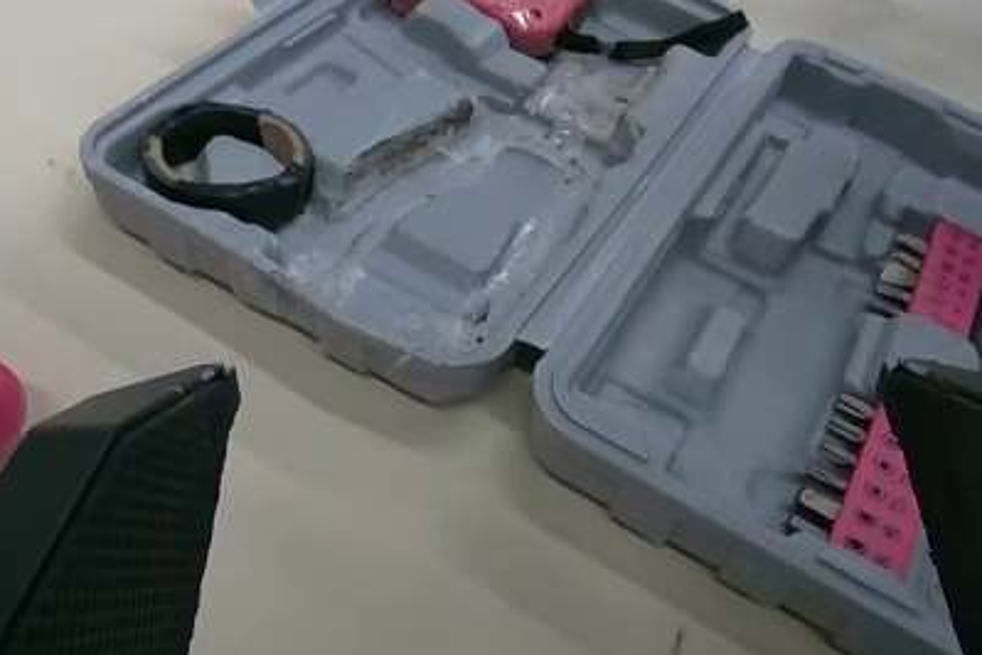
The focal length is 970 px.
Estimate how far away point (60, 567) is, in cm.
6.4
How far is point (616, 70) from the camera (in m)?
0.326
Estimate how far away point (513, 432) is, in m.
0.224
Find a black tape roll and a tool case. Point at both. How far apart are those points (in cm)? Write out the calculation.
Black tape roll: pixel (269, 203), depth: about 24.2 cm
Tool case: pixel (668, 232), depth: about 25.0 cm
Difference in the image plane: about 10.1 cm
Depth difference = 25.0 - 24.2 = 0.8 cm
Distance = sqrt(difference in the image plane^2 + depth difference^2) = sqrt(10.1^2 + 0.8^2) = 10.1 cm
